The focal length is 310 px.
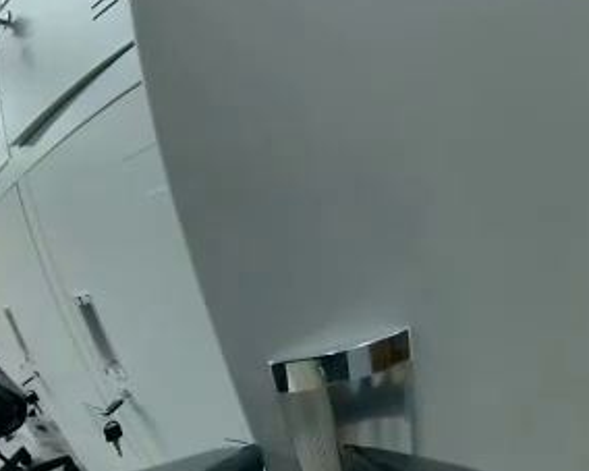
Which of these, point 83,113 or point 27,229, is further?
point 27,229

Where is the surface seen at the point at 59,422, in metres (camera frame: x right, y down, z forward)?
(-0.483, 0.350, 0.473)

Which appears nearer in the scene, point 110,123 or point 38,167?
point 110,123

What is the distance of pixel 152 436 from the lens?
328 mm

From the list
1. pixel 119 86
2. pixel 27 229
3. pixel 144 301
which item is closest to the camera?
pixel 119 86

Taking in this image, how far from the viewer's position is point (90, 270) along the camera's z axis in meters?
0.286

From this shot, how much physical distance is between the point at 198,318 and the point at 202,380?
68mm

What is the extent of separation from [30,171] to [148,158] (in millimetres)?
197

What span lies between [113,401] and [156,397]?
0.108 metres

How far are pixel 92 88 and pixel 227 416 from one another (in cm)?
31.1

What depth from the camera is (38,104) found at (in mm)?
259

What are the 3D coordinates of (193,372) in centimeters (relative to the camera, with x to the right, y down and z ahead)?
(-9.4, 12.2, 26.1)

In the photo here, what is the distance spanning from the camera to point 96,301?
29.4cm

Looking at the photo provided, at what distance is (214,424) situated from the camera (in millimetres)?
270

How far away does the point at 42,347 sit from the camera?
395 millimetres

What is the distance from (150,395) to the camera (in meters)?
0.301

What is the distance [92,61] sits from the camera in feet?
0.734

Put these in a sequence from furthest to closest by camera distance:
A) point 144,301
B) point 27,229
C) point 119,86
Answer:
point 27,229 > point 144,301 > point 119,86

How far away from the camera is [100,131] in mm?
238

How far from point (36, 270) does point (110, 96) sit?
10.30 inches

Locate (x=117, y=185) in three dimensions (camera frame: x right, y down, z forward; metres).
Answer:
(-0.144, -0.045, 0.243)

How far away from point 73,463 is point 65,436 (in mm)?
843
